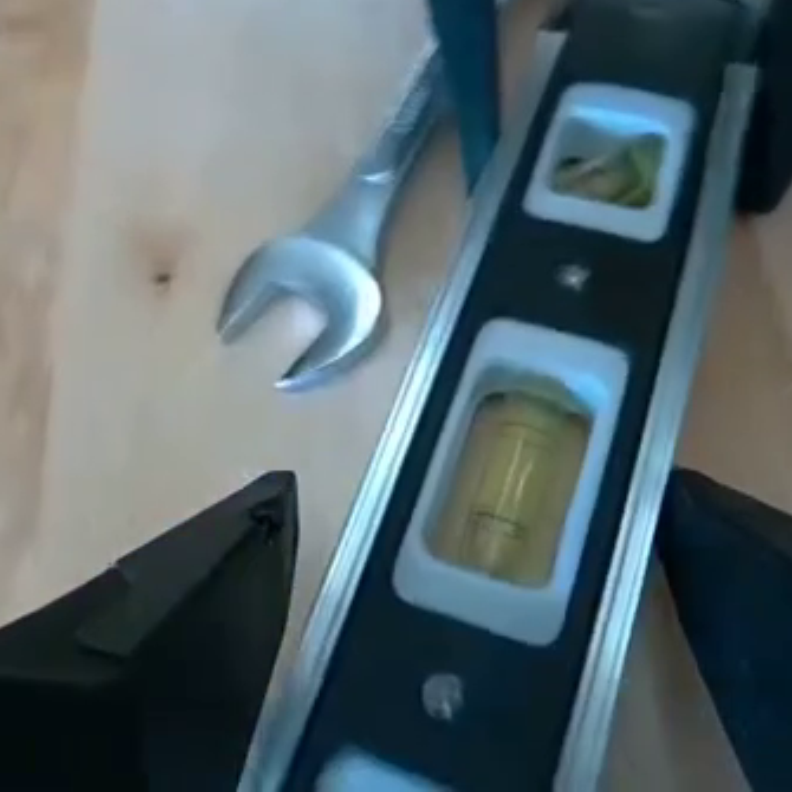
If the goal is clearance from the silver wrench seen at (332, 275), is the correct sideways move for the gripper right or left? Right.
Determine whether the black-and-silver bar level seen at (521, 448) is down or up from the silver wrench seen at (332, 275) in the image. Down.
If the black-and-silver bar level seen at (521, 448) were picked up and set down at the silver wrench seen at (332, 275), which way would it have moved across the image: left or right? Left.
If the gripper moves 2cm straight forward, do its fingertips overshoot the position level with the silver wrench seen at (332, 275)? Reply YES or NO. NO.
